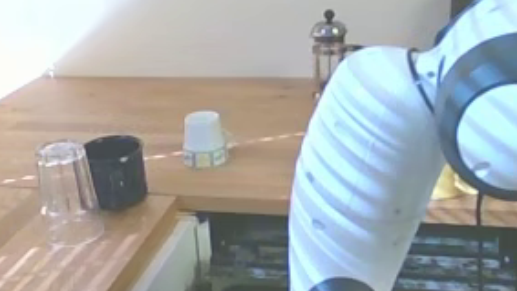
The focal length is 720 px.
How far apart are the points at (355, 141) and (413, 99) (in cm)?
5.5
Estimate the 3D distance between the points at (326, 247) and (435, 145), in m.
0.12
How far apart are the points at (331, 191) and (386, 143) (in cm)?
6.1
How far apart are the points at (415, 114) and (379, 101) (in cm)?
2.9
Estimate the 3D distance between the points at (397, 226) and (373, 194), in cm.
3.6
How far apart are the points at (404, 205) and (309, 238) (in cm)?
8.2
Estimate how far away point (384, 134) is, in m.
0.55
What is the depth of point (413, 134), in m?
0.55
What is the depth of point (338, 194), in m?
0.58
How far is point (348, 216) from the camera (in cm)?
58.3
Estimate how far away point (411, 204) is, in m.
0.59
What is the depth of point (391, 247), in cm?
59.2
